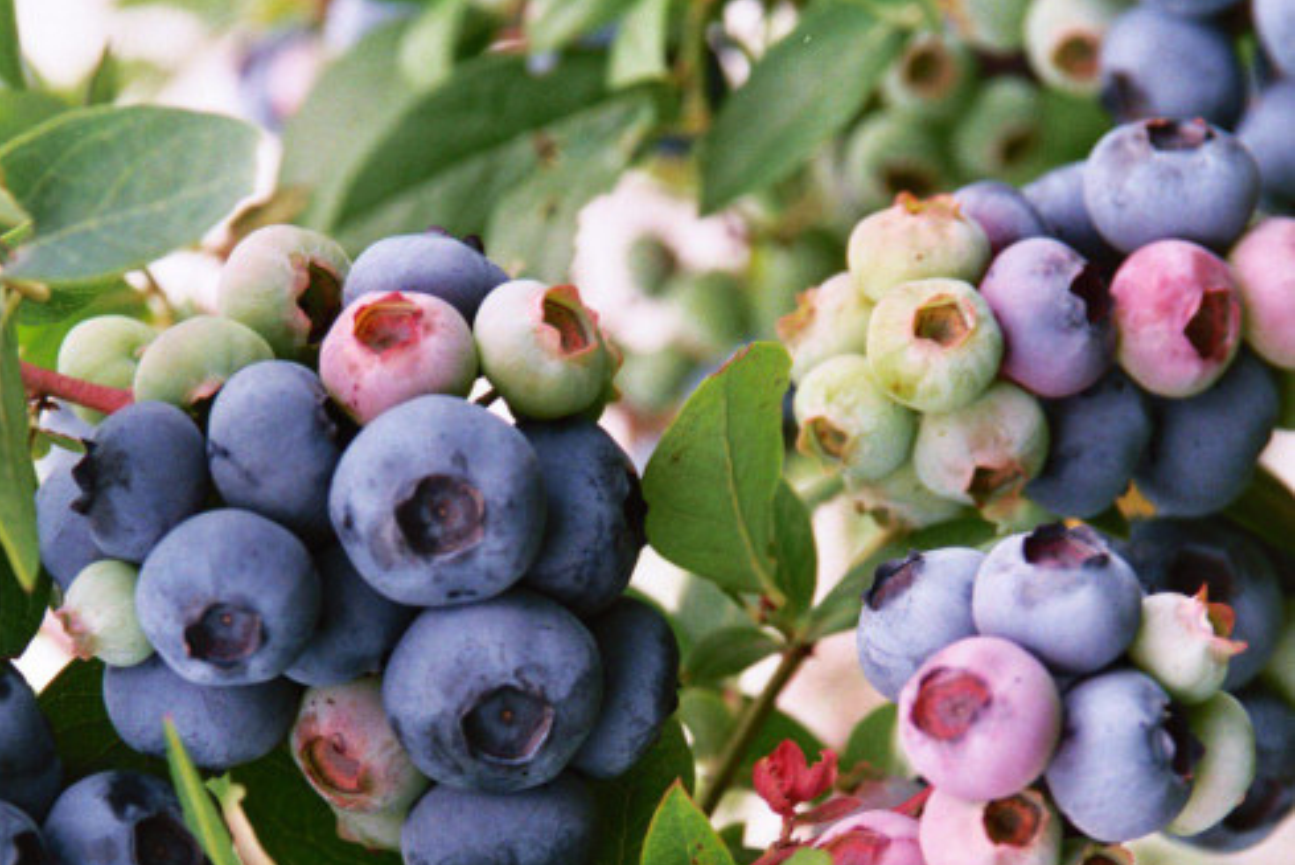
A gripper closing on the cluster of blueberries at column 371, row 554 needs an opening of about 0.05 metres.
